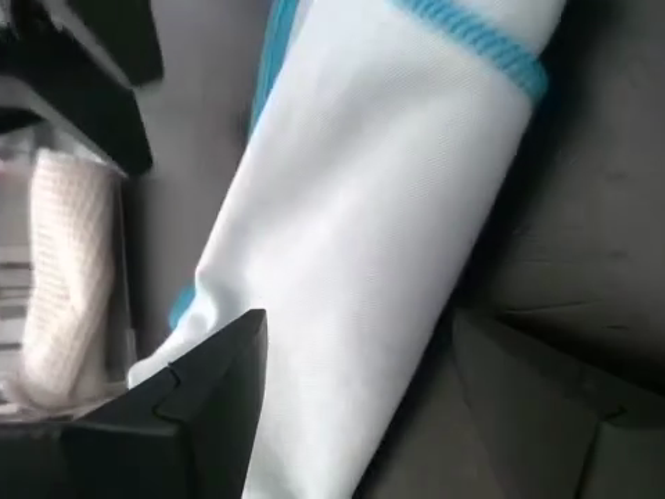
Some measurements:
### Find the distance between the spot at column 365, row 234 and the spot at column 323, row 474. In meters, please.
0.071 meters

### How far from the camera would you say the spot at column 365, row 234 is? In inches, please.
4.3 inches

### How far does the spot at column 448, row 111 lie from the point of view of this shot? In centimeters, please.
9.2 centimeters

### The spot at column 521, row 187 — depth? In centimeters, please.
9.4 centimeters

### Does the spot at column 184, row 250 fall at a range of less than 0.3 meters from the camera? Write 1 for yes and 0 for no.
1

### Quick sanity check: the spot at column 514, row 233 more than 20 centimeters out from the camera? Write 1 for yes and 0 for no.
0

